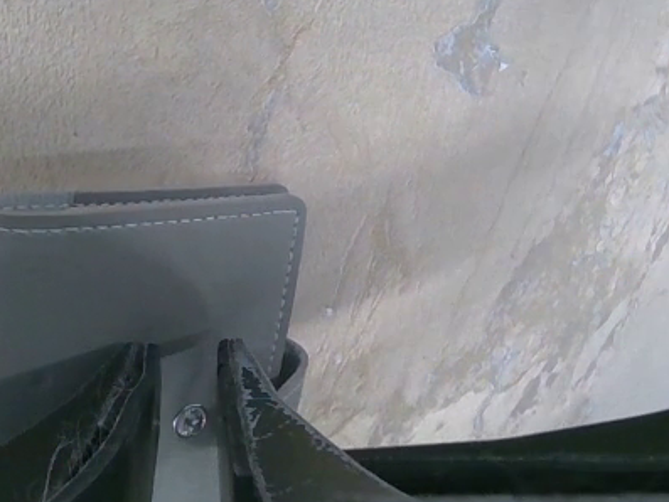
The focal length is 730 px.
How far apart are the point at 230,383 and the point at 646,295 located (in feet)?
1.078

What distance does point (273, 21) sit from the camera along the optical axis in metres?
0.164

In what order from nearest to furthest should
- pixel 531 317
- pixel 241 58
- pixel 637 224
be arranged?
pixel 241 58, pixel 531 317, pixel 637 224

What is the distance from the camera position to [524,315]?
30.4 cm

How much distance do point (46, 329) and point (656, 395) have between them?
414 millimetres

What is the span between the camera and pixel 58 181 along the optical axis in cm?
13.7

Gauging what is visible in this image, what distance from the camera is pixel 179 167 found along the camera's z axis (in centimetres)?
15.8

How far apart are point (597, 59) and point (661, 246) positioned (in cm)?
14.2

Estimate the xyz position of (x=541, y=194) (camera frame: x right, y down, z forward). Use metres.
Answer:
(0.075, -0.021, 0.281)

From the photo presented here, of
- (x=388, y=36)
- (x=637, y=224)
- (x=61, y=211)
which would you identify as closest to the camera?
(x=61, y=211)

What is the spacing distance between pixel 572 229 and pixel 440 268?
0.086m

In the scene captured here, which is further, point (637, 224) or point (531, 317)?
point (637, 224)

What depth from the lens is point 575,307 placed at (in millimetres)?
337

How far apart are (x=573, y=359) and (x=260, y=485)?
0.303m

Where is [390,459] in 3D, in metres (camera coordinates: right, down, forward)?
(0.011, 0.043, 0.154)

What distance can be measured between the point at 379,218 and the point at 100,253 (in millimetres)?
100

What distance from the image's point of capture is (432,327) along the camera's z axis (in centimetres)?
25.6

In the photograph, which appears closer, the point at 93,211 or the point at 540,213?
the point at 93,211

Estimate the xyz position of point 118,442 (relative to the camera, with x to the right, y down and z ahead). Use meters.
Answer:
(-0.027, 0.024, 0.088)

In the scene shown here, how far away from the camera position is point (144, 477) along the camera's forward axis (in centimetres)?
12.0

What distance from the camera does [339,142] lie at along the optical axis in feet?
0.633

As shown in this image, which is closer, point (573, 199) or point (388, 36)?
point (388, 36)

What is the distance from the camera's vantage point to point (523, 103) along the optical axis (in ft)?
0.825
